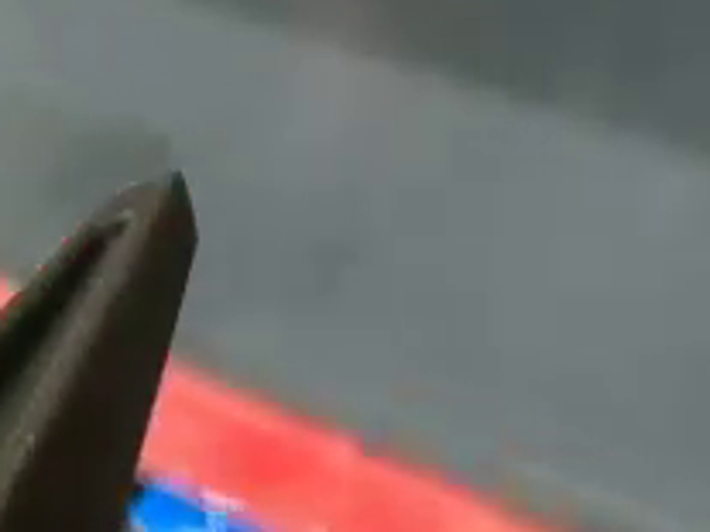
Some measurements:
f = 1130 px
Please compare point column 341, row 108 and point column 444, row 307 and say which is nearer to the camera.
Point column 444, row 307 is closer.

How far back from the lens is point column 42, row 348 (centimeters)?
Roughly 10 cm from the viewpoint.

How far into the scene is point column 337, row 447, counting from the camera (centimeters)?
Approximately 30 cm.

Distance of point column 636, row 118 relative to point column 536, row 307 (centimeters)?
I'd say 8 cm.

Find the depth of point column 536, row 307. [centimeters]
Around 31 cm.

